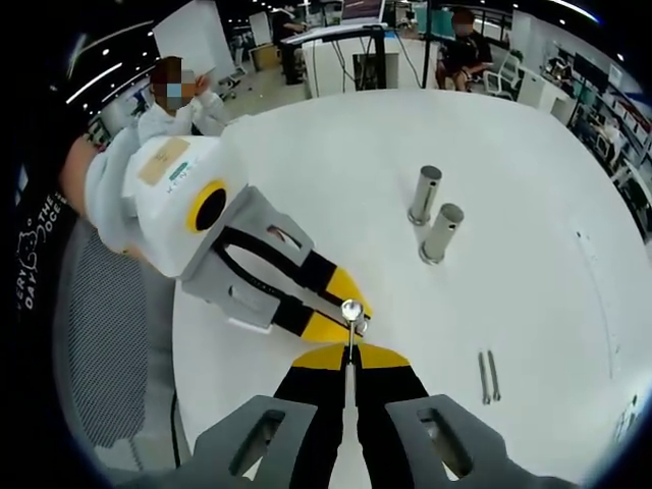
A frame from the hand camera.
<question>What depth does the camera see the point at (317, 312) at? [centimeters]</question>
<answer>Close to 14.0 centimeters.</answer>
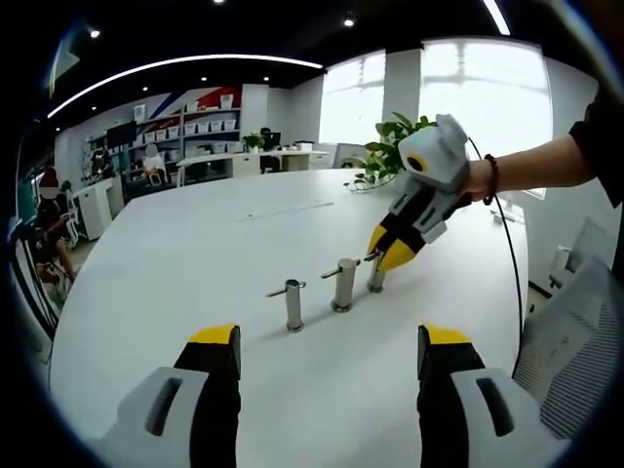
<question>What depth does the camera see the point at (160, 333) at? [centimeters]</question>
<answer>Close to 16.5 centimeters.</answer>
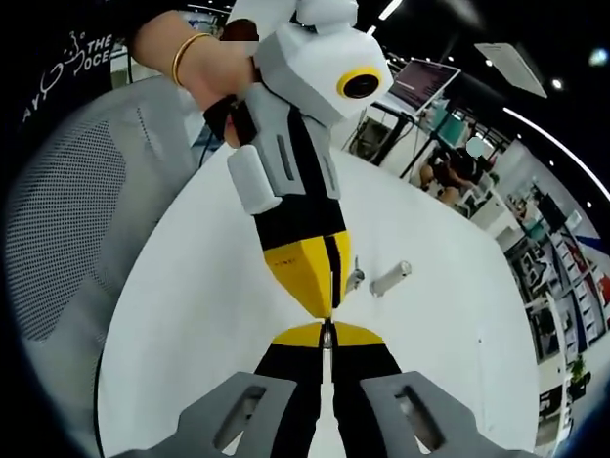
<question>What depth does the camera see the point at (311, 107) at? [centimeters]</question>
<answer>Close to 11.7 centimeters.</answer>
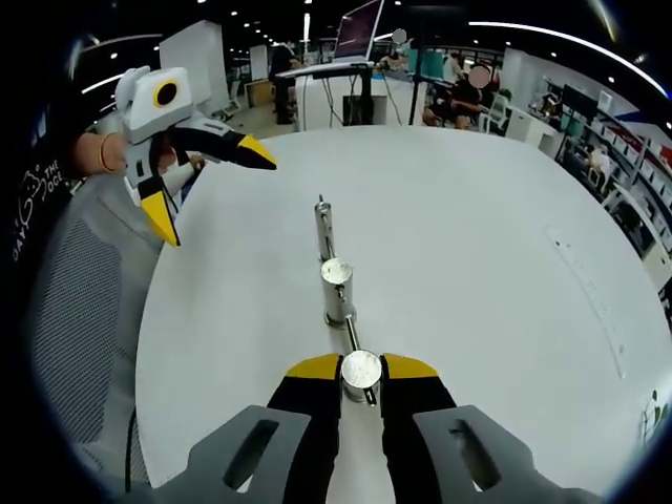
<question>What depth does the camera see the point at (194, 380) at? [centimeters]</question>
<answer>Close to 13.6 centimeters.</answer>
